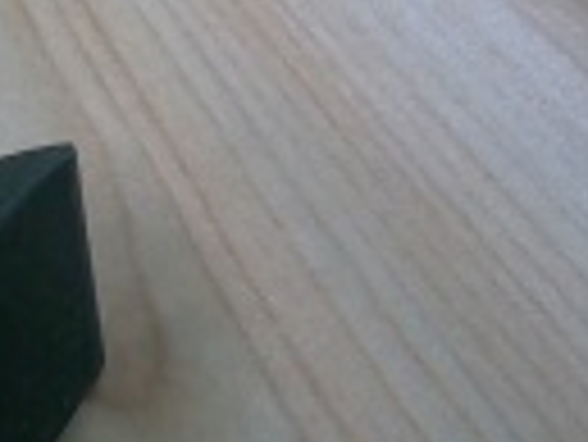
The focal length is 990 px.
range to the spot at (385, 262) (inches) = 3.9
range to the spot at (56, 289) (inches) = 3.2
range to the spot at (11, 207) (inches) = 2.9
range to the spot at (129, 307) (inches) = 4.0
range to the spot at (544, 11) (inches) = 4.2
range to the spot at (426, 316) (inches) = 3.8
